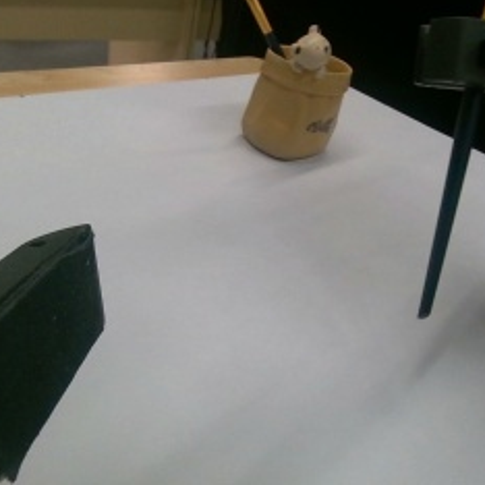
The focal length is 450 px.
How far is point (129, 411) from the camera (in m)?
0.175
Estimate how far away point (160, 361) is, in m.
0.196
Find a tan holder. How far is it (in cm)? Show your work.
Position in the image: (293, 108)
Edge pixels: (254, 90), (336, 117)
Size in the image = √((336 − 254)² + (117 − 90)²) = 86 px
True size ≈ 7.3 cm
Distance from the camera = focal length × true size / size in the image = 450 × 7.3 / 86 = 38.2 cm
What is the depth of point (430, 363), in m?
0.235
